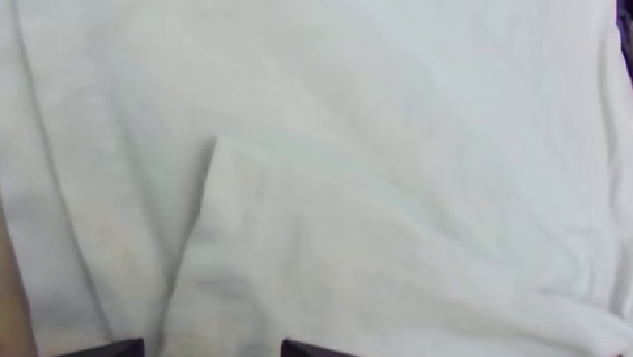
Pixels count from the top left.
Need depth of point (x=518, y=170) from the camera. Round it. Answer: Maybe 24 cm.
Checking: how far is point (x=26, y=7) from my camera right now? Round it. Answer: That's 11 cm.
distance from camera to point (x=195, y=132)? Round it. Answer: About 14 cm from the camera.
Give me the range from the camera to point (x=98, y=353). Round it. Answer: Point (x=98, y=353) sits about 8 cm away.
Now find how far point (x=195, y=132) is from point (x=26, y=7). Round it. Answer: The distance is about 7 cm.
